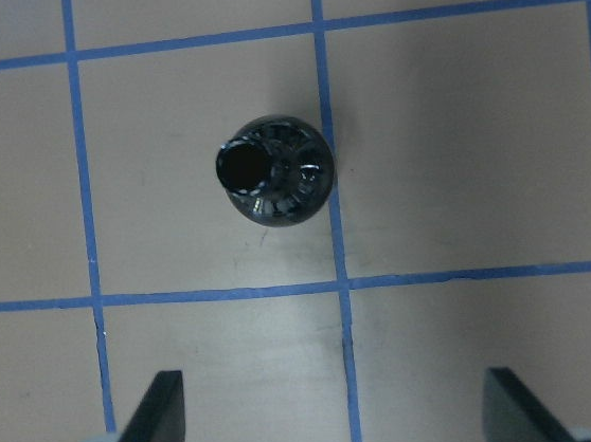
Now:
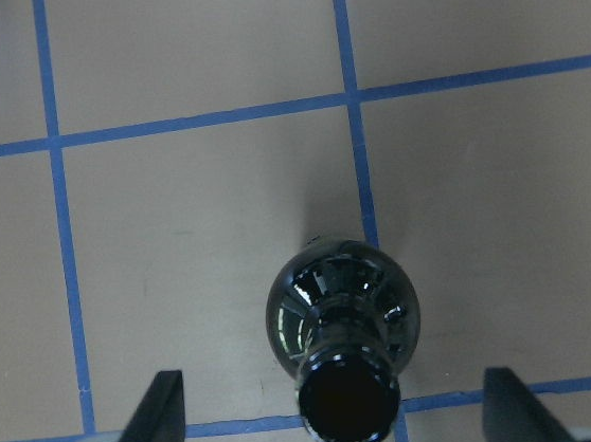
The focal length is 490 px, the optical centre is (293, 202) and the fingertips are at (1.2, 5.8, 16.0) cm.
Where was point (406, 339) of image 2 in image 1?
[319, 189]
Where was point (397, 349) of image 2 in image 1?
[311, 194]
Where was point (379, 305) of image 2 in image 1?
[301, 159]
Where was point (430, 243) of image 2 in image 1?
[377, 152]
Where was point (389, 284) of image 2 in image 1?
[314, 150]
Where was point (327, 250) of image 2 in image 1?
[272, 119]
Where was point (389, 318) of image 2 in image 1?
[304, 168]
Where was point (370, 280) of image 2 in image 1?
[299, 142]
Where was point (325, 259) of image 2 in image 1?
[269, 124]
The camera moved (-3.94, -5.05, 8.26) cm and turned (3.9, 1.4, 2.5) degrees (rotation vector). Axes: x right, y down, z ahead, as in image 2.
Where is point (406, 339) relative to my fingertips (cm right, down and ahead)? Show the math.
In image 1: (319, 189)
Lens distortion: small
Without the rotation = (319, 189) rotated by (-3.9, -1.4, -2.5) degrees = (307, 221)
Shift in y = 221 − 339 = -118 px
Pixels from centre = 221 − 202 = 19 px
Depth = (focal length × move down − pixels from centre × move ahead) ÷ shift = (490 × (-5.05) − 19 × 8.26) ÷ (-118) = (-2474.5 − 156.94) ÷ (-118) = -2631.44 ÷ (-118) = 22.3 cm
Right of the camera = (x − centre x) × depth ÷ focal length = (406 − 293) × 22.3 ÷ 490 = 5.1 cm
Down from the camera = (y − centre y) × depth ÷ focal length = (339 − 202) × 22.3 ÷ 490 = 6.2 cm
From the fingertips = (right, down, depth) − fingertips = (5.1, 6.2, 22.3) − (1.2, 5.8, 16.0) = (3.9, 0.4, 6.3) cm
Between the fingers? no
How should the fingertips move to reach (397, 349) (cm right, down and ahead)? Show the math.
In image 1: (311, 194)
Lens distortion: small
Without the rotation = (311, 194) rotated by (-3.9, -1.4, -2.5) degrees = (299, 227)
Shift in y = 227 − 349 = -122 px
Pixels from centre = 227 − 202 = 25 px
Depth = (focal length × move down − pixels from centre × move ahead) ÷ shift = (490 × (-5.05) − 25 × 8.26) ÷ (-122) = (-2474.5 − 206.5) ÷ (-122) = -2681 ÷ (-122) = 22.0 cm
Right of the camera = (x − centre x) × depth ÷ focal length = (397 − 293) × 22.0 ÷ 490 = 4.7 cm
Down from the camera = (y − centre y) × depth ÷ focal length = (349 − 202) × 22.0 ÷ 490 = 6.6 cm
From the fingertips = (right, down, depth) − fingertips = (4.7, 6.6, 22.0) − (1.2, 5.8, 16.0) = (3.5, 0.8, 6.0) cm
Between the fingers? no
